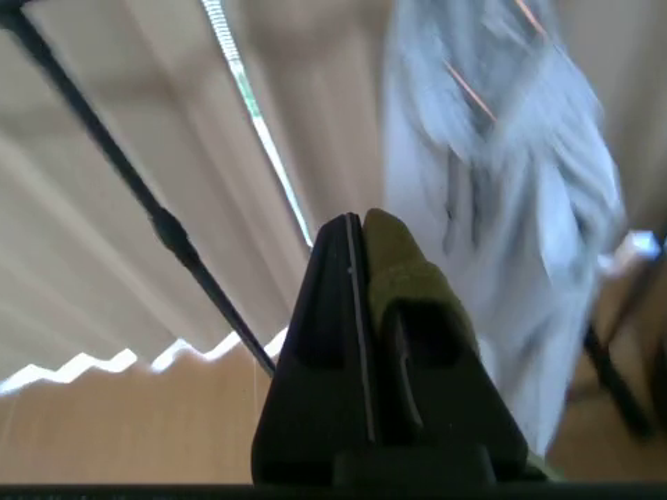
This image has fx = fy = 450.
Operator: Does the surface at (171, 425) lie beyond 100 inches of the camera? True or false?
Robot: false
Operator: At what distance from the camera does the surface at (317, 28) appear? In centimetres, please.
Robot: Roughly 60.5 centimetres from the viewpoint.
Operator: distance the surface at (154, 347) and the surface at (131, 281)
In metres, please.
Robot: My estimate is 0.330 metres.
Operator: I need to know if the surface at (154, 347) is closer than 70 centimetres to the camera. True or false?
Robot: false
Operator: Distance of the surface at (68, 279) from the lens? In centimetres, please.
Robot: Its depth is about 96.7 centimetres.
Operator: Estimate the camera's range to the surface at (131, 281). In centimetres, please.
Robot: Around 99.3 centimetres.
